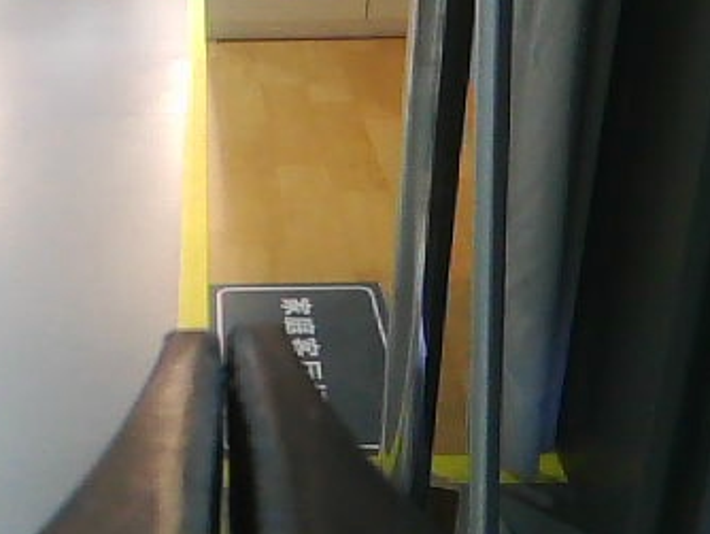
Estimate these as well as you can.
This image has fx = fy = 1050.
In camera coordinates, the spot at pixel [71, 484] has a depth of 1.45m.
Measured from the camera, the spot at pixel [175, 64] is 2.88m away.
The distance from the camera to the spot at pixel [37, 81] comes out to 2.74m.
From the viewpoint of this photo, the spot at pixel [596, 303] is 1.33m away.
